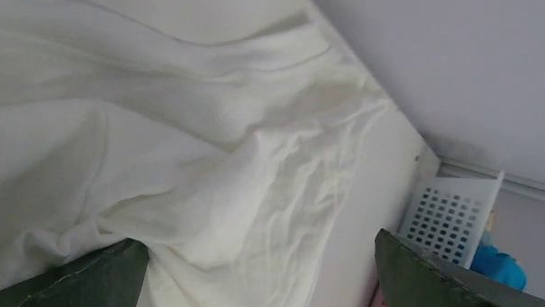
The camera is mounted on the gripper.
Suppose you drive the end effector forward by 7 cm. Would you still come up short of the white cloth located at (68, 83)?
no
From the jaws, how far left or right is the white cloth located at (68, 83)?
6.4 cm to the left
